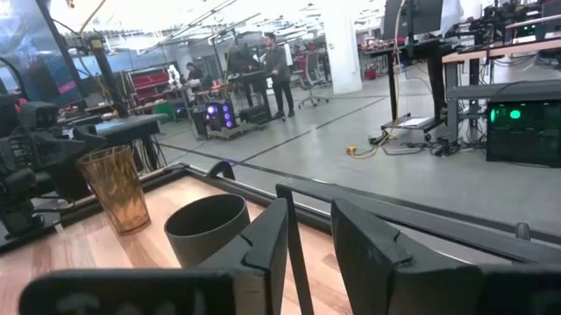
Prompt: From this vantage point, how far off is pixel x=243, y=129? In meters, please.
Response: 5.044

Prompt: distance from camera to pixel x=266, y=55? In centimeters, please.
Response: 501.0

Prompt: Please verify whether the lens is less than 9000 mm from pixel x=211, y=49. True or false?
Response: True

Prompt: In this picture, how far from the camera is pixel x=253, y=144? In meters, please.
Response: 4.220

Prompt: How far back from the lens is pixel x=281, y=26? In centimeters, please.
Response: 526.2

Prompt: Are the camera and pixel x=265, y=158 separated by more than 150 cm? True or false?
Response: True

